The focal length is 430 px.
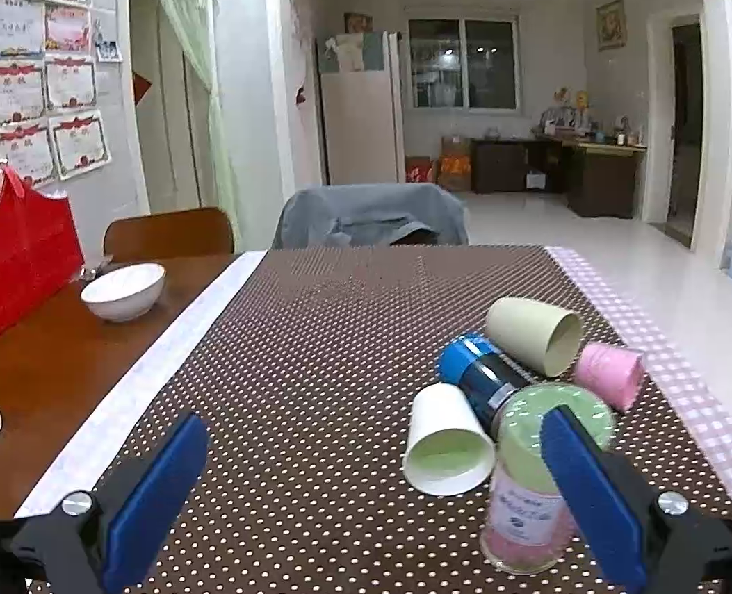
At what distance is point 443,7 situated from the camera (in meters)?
4.205

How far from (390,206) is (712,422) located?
934 mm

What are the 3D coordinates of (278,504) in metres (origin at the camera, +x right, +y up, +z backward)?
(-0.074, -0.175, -0.327)

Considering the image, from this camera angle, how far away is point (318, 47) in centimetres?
349.5

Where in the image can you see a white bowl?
(124, 290)

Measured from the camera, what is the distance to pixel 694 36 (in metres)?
2.464

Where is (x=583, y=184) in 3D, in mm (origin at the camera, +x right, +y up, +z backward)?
(2059, 1066, -3597)

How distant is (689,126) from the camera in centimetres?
304.6

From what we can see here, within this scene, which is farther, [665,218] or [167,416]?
[665,218]

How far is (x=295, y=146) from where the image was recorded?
261.0cm

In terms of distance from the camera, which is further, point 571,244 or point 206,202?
point 571,244

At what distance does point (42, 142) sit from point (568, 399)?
55.17 inches

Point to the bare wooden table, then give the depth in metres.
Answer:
(56, 358), 0.557 metres

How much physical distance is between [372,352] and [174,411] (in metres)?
0.255

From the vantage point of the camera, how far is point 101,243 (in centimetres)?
129.6

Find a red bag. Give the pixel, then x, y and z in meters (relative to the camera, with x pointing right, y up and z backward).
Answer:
(3,261), at (-0.763, 0.073, -0.661)

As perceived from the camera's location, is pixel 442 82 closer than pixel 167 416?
No

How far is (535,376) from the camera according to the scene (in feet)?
1.526

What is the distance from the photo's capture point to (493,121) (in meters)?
4.788

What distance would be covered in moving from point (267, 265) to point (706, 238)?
3.343 metres
